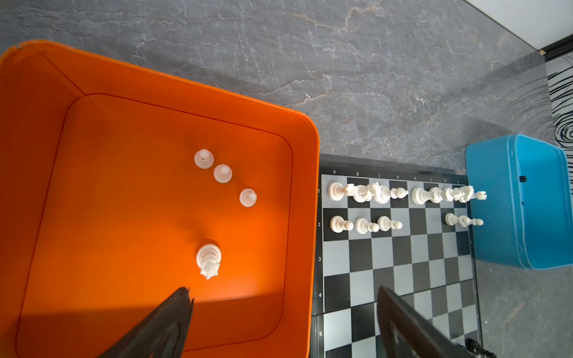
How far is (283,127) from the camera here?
0.614 feet

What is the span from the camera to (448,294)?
26.6cm

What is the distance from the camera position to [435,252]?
0.262m

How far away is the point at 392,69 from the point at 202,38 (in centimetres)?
25.6

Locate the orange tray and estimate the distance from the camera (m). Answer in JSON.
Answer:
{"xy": [155, 89], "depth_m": 0.142}

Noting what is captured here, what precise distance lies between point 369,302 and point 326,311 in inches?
2.15

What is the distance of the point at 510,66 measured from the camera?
435 millimetres

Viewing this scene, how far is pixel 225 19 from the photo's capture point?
0.203 m

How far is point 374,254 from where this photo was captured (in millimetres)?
224

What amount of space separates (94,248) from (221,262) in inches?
3.57

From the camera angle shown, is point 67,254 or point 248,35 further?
point 248,35

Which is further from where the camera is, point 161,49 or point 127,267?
point 161,49

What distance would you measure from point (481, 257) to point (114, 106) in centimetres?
49.4

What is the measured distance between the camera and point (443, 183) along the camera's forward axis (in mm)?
283

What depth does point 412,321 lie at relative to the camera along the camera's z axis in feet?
0.232

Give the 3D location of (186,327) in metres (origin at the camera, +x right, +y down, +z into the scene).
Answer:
(-0.044, 0.061, 0.090)

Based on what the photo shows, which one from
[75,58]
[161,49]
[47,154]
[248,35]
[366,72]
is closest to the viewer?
[75,58]

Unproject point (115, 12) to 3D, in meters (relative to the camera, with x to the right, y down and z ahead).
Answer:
(-0.142, -0.133, 0.167)
